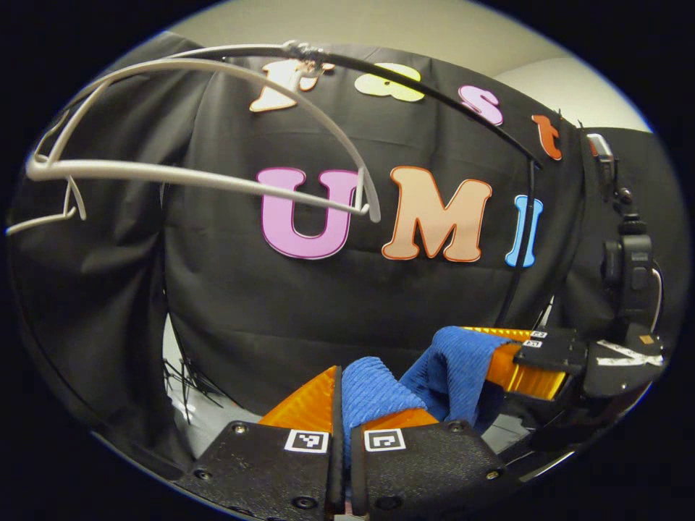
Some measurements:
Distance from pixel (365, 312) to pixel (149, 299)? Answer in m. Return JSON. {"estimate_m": 0.73}
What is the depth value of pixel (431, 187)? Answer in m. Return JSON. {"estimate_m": 0.62}
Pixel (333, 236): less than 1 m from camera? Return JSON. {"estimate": true}
